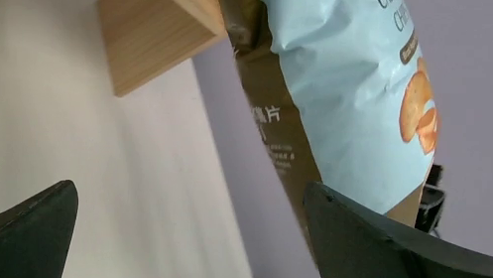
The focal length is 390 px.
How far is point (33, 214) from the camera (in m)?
0.111
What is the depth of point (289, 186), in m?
0.244
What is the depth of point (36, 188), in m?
0.437
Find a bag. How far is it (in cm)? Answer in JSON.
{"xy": [318, 24], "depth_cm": 19.3}
